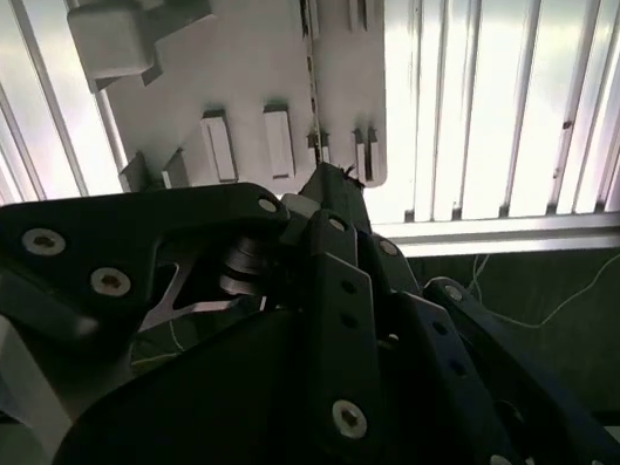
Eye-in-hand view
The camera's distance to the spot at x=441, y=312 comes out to 10.3 cm.
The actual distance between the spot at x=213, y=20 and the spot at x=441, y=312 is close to 28.3 cm.
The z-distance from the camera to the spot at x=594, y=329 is 157.4 cm.
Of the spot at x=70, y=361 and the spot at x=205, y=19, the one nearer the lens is the spot at x=70, y=361.
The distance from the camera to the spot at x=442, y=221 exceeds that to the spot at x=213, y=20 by 9.1 cm.
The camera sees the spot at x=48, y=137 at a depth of 37.0 cm.
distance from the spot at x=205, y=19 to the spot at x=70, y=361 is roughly 29.7 cm
